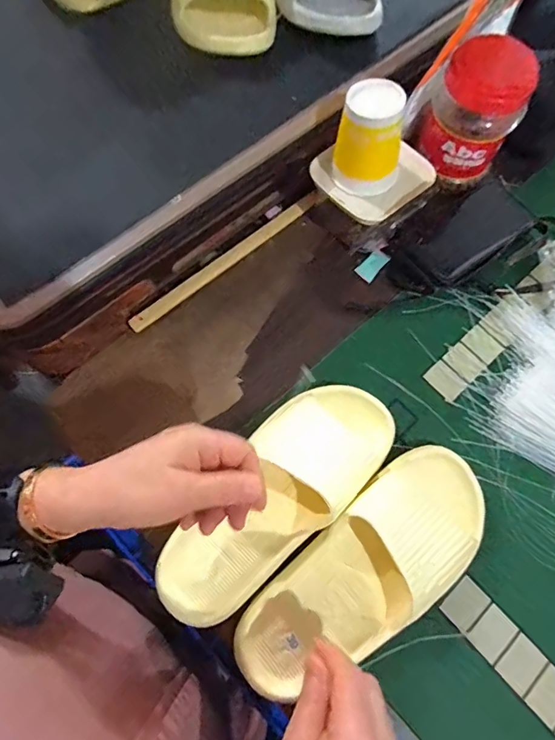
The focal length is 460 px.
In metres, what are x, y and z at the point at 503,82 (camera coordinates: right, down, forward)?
(0.222, -0.282, 0.451)

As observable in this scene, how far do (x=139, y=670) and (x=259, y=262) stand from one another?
39.8 centimetres

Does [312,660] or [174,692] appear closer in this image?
[312,660]

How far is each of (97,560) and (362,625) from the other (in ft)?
0.904

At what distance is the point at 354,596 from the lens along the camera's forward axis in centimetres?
38.5

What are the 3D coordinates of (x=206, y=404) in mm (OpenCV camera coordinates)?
(-70, 35, 457)

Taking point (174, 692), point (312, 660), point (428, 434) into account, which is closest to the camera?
point (312, 660)

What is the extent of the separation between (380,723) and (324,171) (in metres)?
0.476

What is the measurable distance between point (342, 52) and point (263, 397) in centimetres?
37.0

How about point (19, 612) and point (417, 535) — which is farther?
point (417, 535)

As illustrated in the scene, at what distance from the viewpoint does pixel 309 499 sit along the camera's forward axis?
16.06 inches

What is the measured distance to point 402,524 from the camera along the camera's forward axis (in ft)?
1.252

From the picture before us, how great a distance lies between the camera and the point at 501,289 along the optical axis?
0.504 m

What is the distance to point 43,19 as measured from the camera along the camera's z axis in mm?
462

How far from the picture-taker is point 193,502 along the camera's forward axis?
0.290 meters

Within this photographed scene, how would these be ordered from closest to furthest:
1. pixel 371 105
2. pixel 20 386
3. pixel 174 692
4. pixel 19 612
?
pixel 19 612 → pixel 174 692 → pixel 371 105 → pixel 20 386

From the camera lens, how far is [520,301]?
0.493 m

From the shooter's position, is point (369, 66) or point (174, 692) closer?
point (174, 692)

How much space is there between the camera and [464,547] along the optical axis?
39.0 cm

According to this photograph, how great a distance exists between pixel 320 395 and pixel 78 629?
0.897ft

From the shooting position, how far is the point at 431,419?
46.1cm

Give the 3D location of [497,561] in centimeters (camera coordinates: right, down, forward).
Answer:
(20.1, 17.5, 41.8)

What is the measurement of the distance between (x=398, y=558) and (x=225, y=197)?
35.6 centimetres
